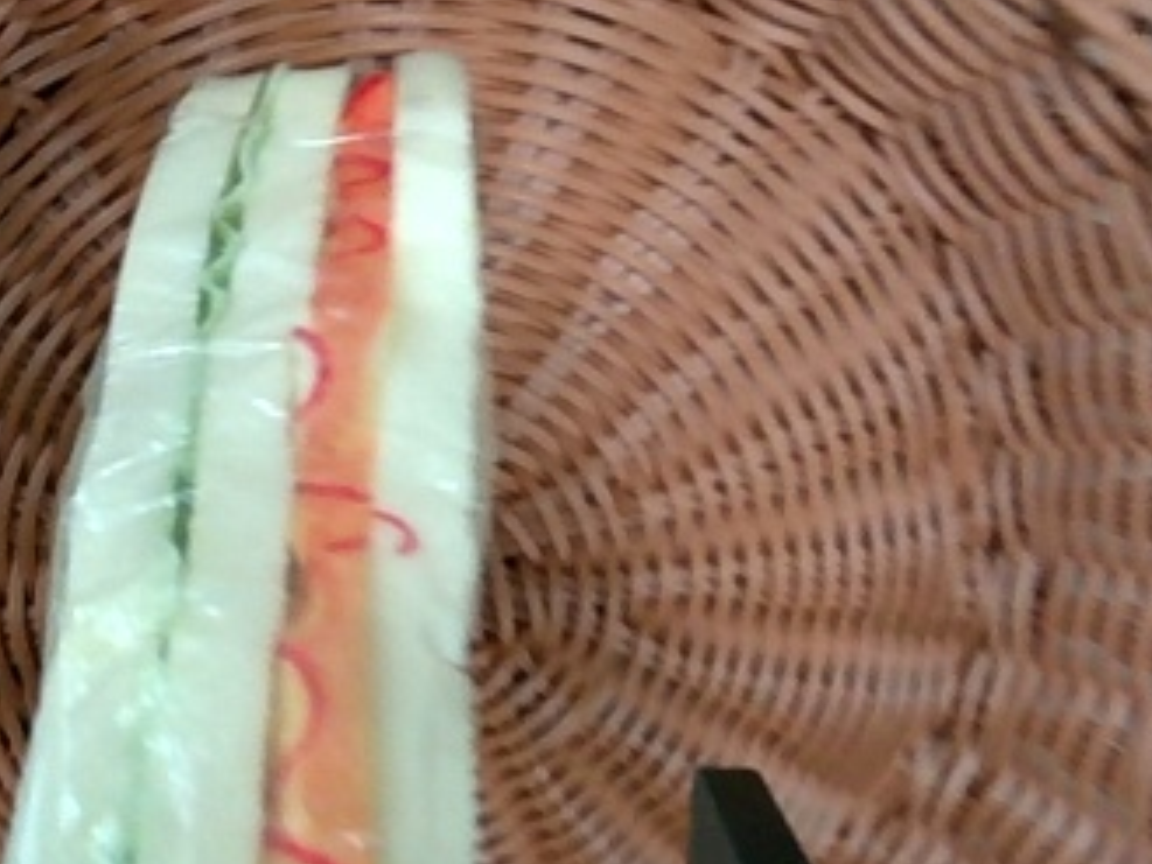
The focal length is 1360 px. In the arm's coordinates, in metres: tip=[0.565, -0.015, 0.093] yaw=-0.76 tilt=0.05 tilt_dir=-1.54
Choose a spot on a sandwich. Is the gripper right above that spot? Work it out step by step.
Sandwich: at (288, 648)
Going straight down, the gripper lands at: (301, 788)
Gap right in the picture: about 0.000 m
Gap up in the picture: about 0.021 m
Picture right, in the arm's axes = (cos(yaw), sin(yaw)) = (cos(-0.76), sin(-0.76)) = (0.725, -0.689)
Picture up, in the arm's axes = (-sin(yaw), cos(yaw)) = (0.689, 0.725)
Move = gap right * picture right + gap up * picture up = 0.000 * (0.725, -0.689) + 0.021 * (0.689, 0.725) = (0.014, 0.015) m
Goal = tip + move = (0.565, -0.015) + (0.014, 0.015) = (0.579, 0.000) m
Length of the move = sqrt(0.014^2 + 0.015^2) = 0.021 m
Lined up (within 0.02 m)? 0.021 >= 0.02, so no
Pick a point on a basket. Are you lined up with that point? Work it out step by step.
Basket: at (957, 197)
Going straight down, the gripper lands at: (301, 788)
Gap right in the picture: about 0.111 m
Gap up in the picture: about 0.062 m
Picture right, in the arm's axes = (cos(yaw), sin(yaw)) = (cos(-0.76), sin(-0.76)) = (0.725, -0.689)
Picture up, in the arm's axes = (-sin(yaw), cos(yaw)) = (0.689, 0.725)
Move = gap right * picture right + gap up * picture up = 0.111 * (0.725, -0.689) + 0.062 * (0.689, 0.725) = (0.123, -0.032) m
Goal = tip + move = (0.565, -0.015) + (0.123, -0.032) = (0.688, -0.047) m
Length of the move = sqrt(0.123^2 + (-0.032)^2) = 0.127 m
Lined up (within 0.02 m)? 0.127 >= 0.02, so no
